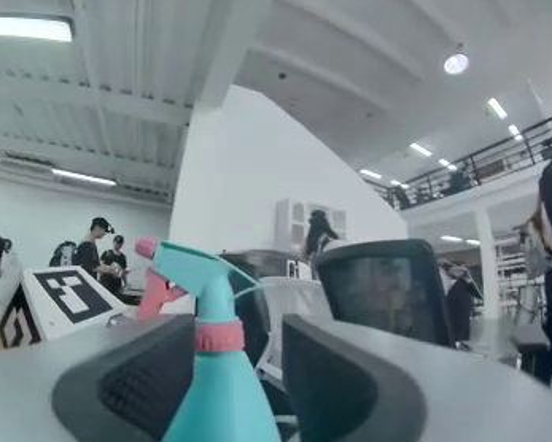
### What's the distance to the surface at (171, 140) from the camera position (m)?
Estimated at 2.965 m.

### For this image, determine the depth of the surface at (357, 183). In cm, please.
Roughly 391.3 cm.

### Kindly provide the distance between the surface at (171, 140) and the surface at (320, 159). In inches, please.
My estimate is 87.3 in.

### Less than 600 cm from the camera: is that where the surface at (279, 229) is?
Yes

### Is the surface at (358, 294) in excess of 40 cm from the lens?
Yes

